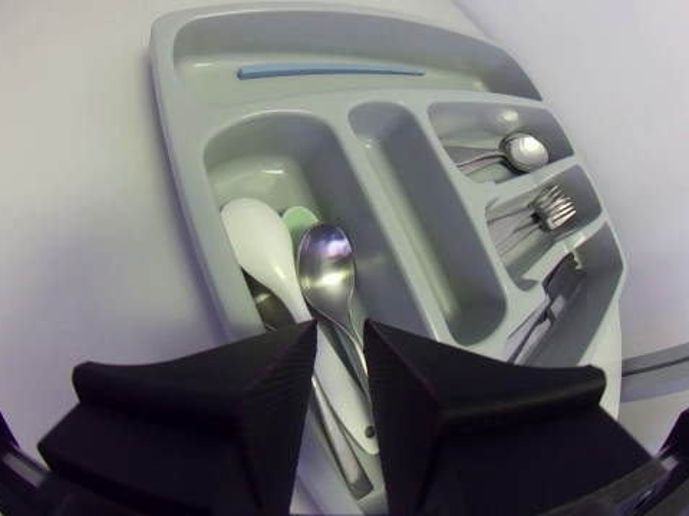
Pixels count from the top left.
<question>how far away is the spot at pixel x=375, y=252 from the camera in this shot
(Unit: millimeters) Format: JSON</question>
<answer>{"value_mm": 135}</answer>
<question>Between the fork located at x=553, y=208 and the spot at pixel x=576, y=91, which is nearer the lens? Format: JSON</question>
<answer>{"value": "fork located at x=553, y=208"}</answer>
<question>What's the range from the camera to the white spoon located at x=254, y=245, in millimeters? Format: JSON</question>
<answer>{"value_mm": 122}</answer>
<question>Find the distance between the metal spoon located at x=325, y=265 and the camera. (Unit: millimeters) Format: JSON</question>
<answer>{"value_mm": 133}</answer>
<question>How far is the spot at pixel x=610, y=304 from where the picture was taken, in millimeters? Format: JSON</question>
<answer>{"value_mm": 205}</answer>
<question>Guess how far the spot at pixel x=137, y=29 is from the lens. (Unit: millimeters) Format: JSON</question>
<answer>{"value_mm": 142}</answer>
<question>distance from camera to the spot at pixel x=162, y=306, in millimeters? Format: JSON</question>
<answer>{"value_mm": 116}</answer>
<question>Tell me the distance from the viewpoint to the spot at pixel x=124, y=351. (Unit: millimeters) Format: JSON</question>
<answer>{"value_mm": 103}</answer>
